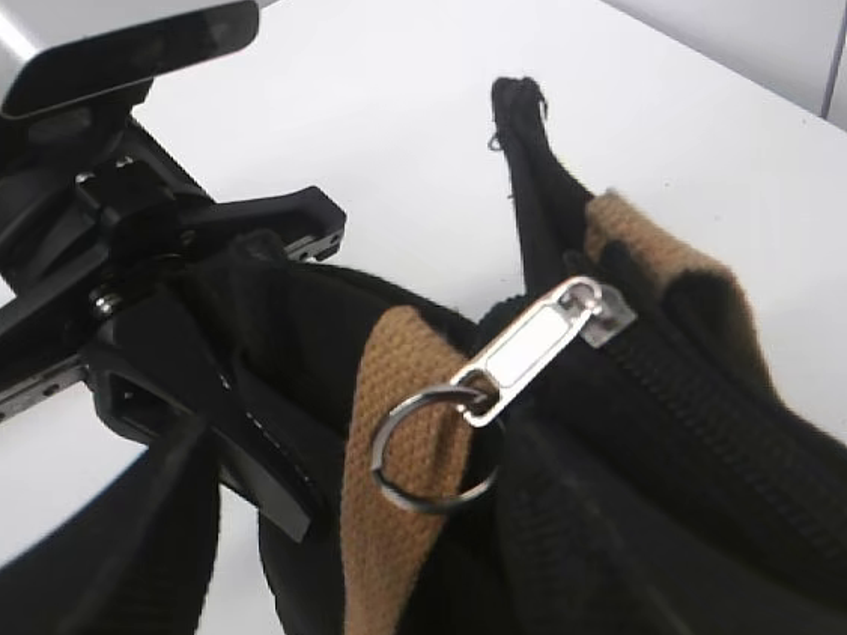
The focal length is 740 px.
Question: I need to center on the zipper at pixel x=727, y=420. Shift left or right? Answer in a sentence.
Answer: The lateral correction needed for the zipper at pixel x=727, y=420 is to the right.

